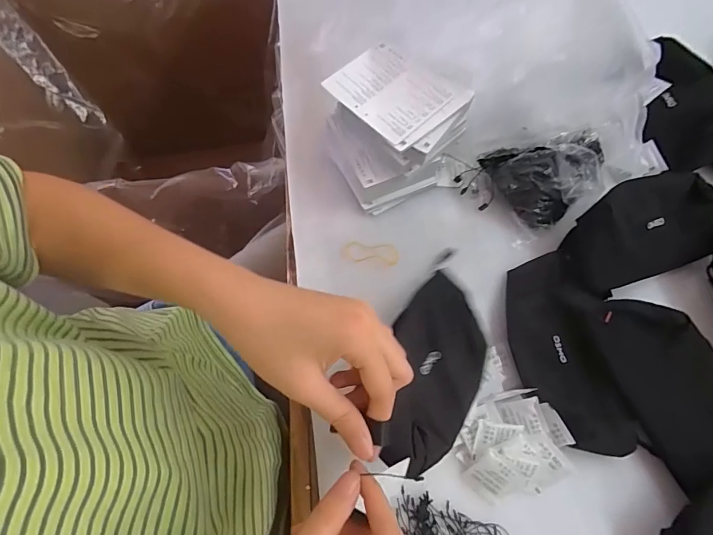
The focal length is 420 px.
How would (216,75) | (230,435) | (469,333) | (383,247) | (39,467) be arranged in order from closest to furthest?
(39,467)
(230,435)
(469,333)
(383,247)
(216,75)

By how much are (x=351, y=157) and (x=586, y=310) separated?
0.282 m

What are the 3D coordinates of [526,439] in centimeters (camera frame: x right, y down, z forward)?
(14.7, 14.8, 36.2)

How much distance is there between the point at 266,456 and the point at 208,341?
0.132 metres

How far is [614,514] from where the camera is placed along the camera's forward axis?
1.191ft

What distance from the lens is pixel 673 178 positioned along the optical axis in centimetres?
44.7

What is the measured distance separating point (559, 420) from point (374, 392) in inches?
8.52

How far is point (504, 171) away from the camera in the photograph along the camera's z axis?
1.439ft

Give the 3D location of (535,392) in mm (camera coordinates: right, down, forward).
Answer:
(158, 110, 370)

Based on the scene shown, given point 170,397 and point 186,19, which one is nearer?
point 170,397

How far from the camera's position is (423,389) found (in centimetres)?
34.2

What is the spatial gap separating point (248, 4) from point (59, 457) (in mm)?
936

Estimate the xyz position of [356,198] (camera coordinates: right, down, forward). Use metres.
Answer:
(0.000, -0.075, 0.454)

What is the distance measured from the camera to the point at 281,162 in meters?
0.668

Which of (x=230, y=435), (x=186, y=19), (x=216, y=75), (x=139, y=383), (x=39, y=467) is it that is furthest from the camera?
(x=216, y=75)

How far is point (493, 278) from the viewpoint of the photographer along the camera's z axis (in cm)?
44.0

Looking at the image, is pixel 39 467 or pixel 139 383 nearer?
pixel 39 467

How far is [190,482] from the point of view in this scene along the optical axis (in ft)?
0.906

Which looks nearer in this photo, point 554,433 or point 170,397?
point 170,397

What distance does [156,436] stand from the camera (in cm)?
26.5

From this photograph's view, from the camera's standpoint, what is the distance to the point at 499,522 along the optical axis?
0.361 meters

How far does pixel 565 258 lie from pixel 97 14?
103.6cm

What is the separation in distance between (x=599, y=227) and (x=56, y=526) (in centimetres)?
47.2
